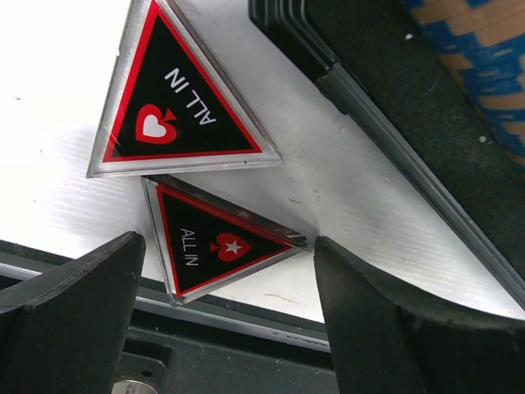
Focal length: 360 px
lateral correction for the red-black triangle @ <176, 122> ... Left by 0.016 m
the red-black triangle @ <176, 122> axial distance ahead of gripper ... 0.015 m
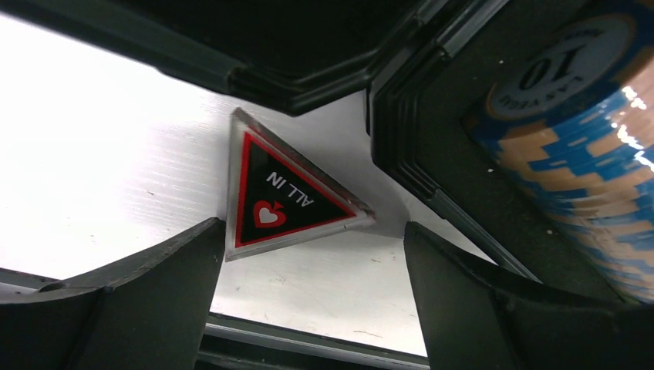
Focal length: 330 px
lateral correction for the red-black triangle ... Left by 0.011 m
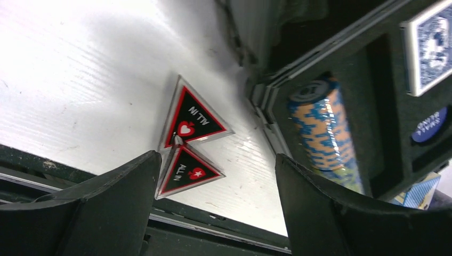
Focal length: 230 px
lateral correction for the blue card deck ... Right by 0.154 m
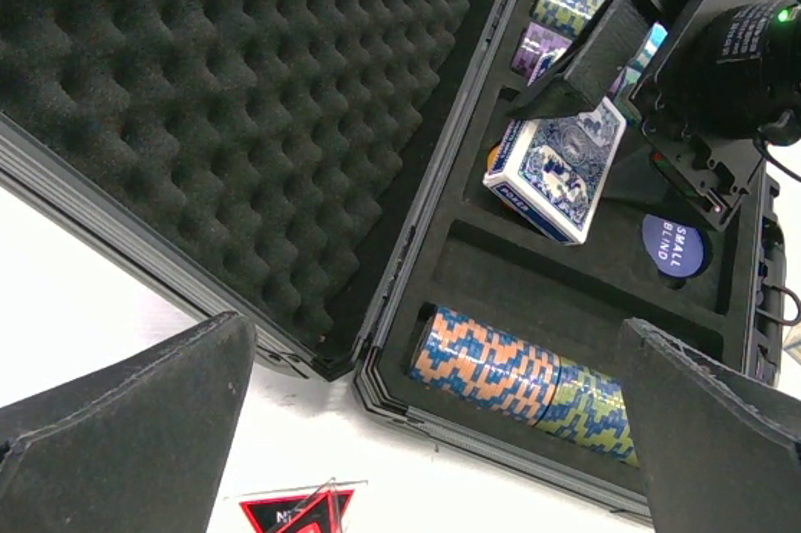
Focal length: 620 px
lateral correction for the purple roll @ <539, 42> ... Right by 0.056 m
